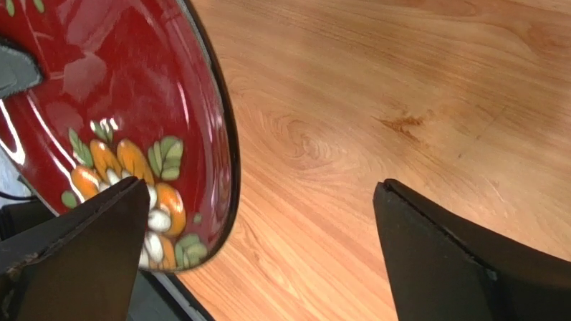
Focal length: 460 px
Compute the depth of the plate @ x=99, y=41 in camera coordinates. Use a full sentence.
The plate @ x=99, y=41 is at a depth of 15.7 centimetres.
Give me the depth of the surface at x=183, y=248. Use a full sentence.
The z-distance from the camera to the surface at x=183, y=248 is 17.5 centimetres.
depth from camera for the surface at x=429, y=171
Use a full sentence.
The estimated depth of the surface at x=429, y=171 from the camera is 23.2 centimetres.
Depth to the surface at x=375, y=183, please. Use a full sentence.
The camera is separated from the surface at x=375, y=183 by 25.4 centimetres.
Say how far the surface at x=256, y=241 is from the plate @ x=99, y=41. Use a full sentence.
The distance of the surface at x=256, y=241 from the plate @ x=99, y=41 is about 19.8 centimetres.
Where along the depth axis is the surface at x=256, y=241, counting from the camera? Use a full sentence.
The estimated depth of the surface at x=256, y=241 from the camera is 32.3 centimetres.
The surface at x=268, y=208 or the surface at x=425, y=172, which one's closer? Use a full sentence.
Of the surface at x=268, y=208 and the surface at x=425, y=172, the one nearer the lens is the surface at x=425, y=172.
